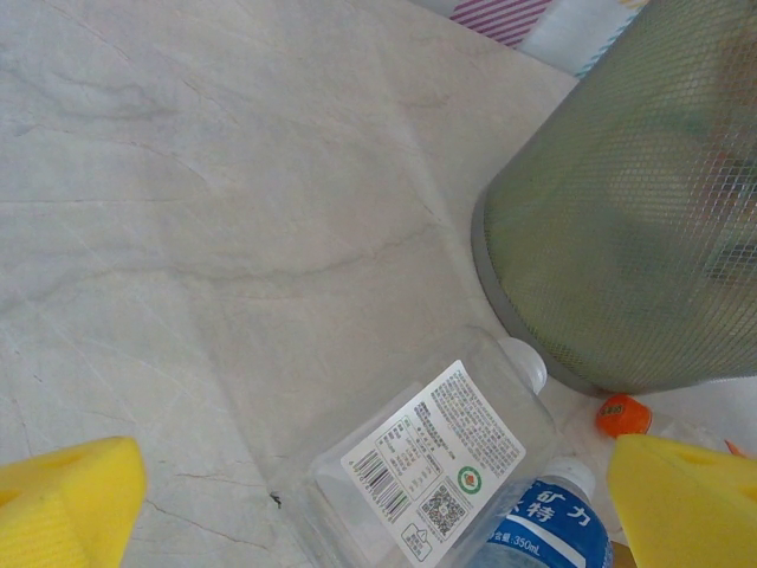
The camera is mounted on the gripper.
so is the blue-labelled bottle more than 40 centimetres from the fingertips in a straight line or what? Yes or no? no
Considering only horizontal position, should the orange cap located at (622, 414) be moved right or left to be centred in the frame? left
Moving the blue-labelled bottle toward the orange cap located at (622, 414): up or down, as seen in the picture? up
